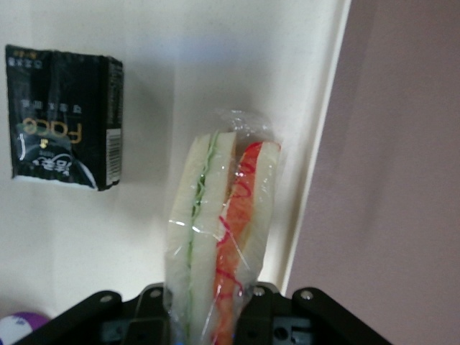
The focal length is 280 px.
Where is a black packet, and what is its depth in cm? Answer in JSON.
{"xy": [62, 118], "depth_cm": 14.1}
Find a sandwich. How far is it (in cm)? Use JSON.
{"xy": [215, 230], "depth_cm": 11.4}
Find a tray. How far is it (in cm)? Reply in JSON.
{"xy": [237, 65], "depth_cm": 16.5}
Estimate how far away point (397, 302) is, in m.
0.20
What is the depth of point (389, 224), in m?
0.18
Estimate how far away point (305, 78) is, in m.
0.17
